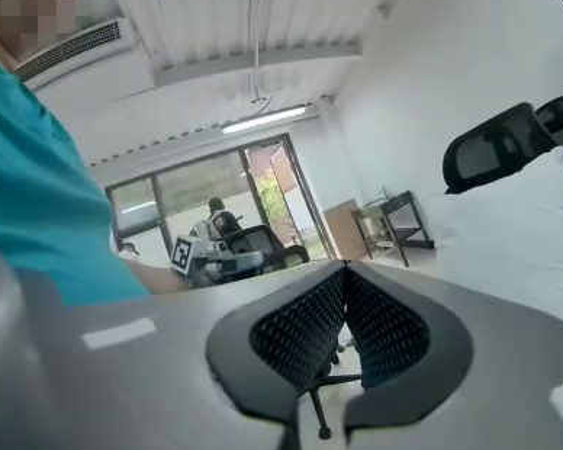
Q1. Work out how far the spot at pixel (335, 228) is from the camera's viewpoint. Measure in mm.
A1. about 3678 mm

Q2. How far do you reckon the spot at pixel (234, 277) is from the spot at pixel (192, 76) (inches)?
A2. about 93.9 in

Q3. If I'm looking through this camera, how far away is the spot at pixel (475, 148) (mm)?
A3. about 416 mm

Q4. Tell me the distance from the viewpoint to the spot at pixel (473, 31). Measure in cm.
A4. about 77.7 cm

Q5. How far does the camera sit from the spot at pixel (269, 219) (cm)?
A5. about 406.5 cm

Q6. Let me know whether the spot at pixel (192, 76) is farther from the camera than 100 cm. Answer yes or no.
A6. yes

